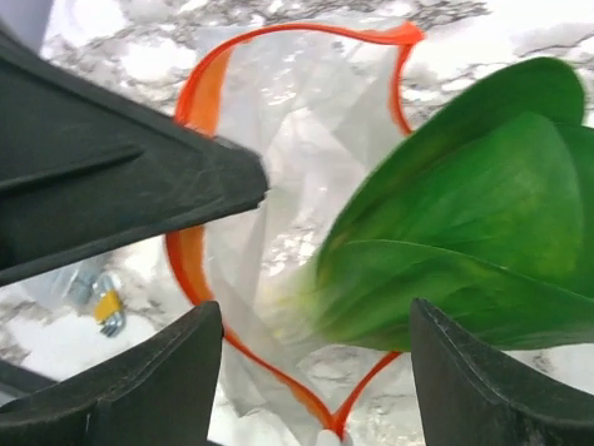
The distance between the lens and point (120, 154) is 13.9 cm.
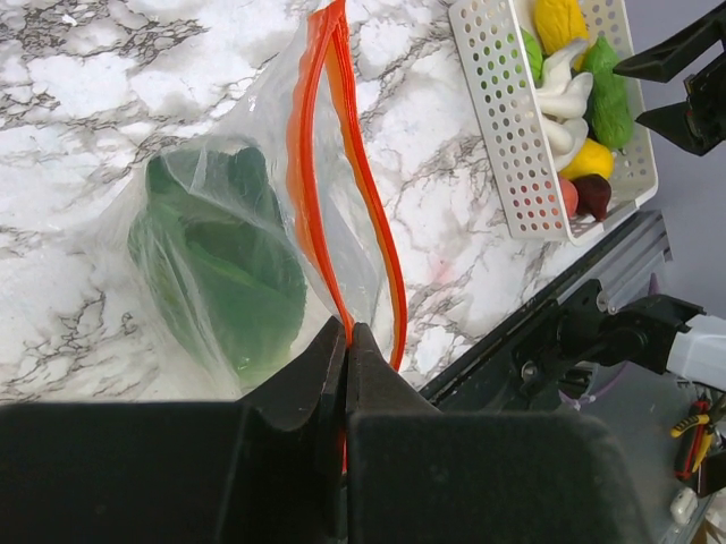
The distance between the lens and point (564, 163) is 49.2 cm.
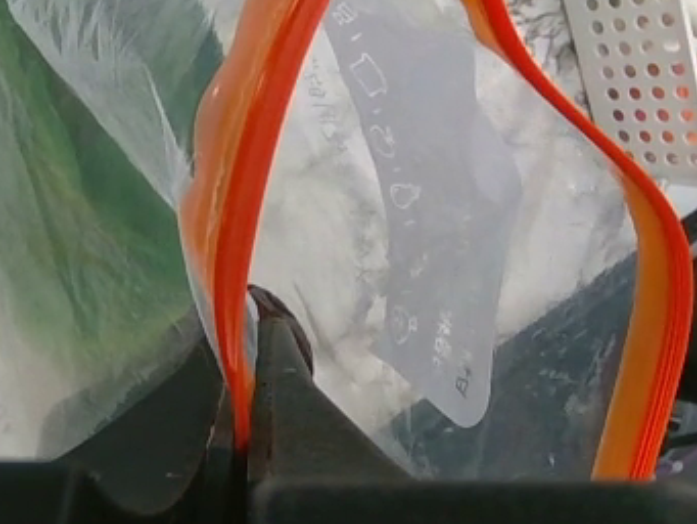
The distance between the lens and point (516, 361) is 52.3 cm.
